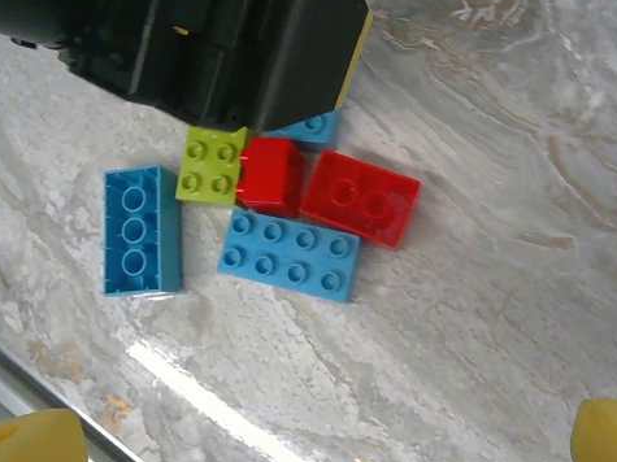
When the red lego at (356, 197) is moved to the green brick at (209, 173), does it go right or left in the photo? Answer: Left
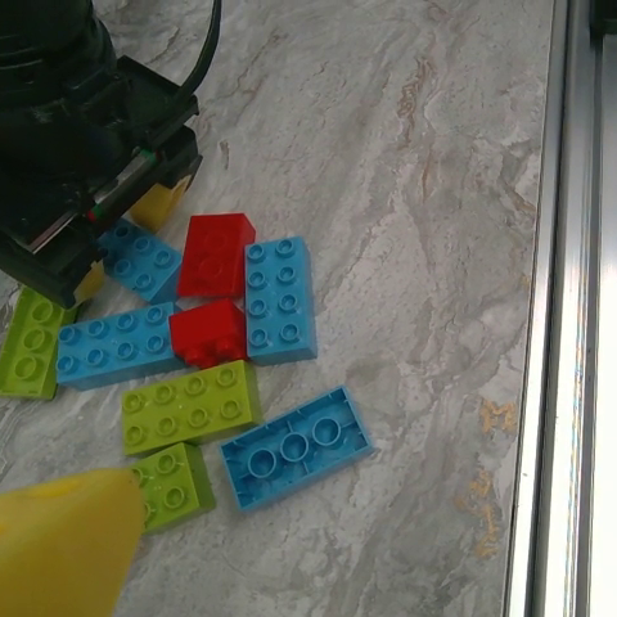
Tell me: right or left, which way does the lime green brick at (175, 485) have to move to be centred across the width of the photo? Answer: Right
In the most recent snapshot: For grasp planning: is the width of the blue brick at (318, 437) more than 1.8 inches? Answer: No
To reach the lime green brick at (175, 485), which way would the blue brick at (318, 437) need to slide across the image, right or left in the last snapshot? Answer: Left
